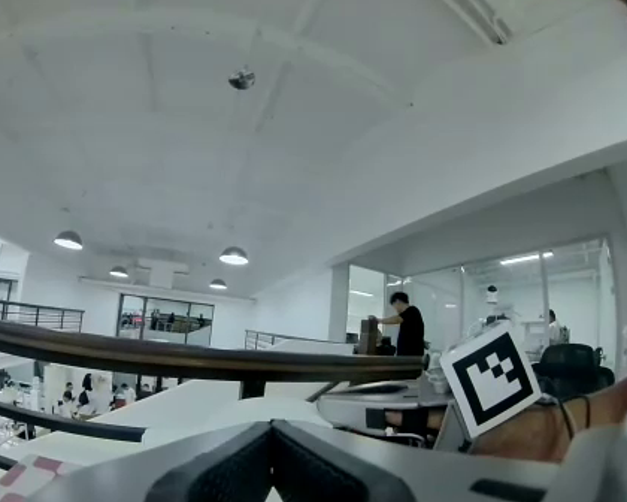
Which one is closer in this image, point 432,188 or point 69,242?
point 432,188

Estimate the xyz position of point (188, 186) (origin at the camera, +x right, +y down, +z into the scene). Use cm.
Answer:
(-225.5, -132.1, 385.9)

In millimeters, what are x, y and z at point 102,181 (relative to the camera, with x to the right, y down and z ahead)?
(-3832, -1586, 3178)

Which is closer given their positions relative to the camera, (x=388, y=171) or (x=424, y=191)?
(x=424, y=191)

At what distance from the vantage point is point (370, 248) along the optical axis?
2.874 m

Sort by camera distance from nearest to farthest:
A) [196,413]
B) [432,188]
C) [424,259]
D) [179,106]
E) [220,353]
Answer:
[220,353] → [196,413] → [432,188] → [179,106] → [424,259]

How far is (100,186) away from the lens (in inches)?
127.83

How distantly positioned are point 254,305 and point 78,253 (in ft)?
17.745

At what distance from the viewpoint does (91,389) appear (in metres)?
3.784

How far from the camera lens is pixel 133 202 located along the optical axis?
12.891 ft

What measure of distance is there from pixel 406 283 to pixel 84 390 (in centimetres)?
932.2

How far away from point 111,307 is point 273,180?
5542 millimetres

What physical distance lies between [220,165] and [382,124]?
97.39 inches

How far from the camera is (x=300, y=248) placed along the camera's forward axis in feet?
14.105

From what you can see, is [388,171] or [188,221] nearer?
[388,171]

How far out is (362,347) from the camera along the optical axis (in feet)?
7.996

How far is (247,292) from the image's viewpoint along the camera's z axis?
6267 mm

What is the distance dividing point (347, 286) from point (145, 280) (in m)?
5.395

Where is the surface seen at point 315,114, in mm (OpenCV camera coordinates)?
(81, -1765, 2853)

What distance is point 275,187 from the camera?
416.9cm

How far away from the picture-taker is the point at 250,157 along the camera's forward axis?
3.474m

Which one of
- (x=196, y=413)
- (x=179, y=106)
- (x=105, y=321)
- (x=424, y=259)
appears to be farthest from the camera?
(x=105, y=321)

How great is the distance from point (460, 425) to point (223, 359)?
1.542 ft
